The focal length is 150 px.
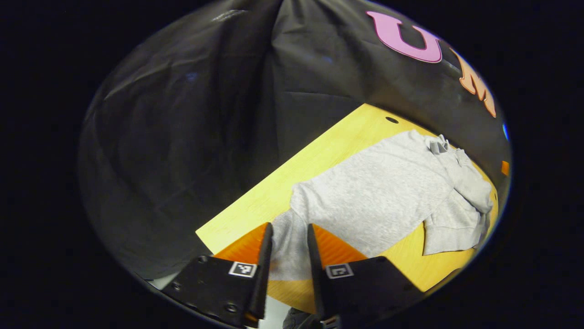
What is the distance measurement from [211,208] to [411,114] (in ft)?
3.113

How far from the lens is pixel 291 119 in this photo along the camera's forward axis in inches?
25.90

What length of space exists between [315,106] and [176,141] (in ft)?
1.835

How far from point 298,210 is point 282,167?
0.086 m

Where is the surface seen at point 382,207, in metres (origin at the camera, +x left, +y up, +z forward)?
(-0.117, -0.060, 0.158)

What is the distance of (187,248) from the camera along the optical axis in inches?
16.18

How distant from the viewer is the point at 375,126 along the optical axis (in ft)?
1.188

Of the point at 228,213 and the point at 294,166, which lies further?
the point at 294,166

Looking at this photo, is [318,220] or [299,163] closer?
[318,220]

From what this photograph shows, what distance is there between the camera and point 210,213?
1.630 ft

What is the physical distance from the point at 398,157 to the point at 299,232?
0.247 meters

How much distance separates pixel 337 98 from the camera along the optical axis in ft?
1.809

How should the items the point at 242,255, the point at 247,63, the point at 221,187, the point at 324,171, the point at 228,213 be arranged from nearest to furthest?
1. the point at 242,255
2. the point at 228,213
3. the point at 324,171
4. the point at 247,63
5. the point at 221,187

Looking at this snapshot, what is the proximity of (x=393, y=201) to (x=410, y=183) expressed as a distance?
6.6 centimetres

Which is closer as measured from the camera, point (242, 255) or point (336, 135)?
point (242, 255)

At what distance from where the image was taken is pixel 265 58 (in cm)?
42.1

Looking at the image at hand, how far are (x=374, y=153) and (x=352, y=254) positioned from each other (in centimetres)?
22.7

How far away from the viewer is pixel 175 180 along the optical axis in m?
0.322

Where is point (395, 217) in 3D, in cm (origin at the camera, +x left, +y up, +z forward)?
(-13.3, -7.4, 14.3)

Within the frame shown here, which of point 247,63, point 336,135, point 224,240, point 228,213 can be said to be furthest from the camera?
point 247,63

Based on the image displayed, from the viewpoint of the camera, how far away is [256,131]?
588 mm

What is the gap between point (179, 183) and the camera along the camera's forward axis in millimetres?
336

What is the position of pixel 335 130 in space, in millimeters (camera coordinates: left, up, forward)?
(-102, 95, 322)
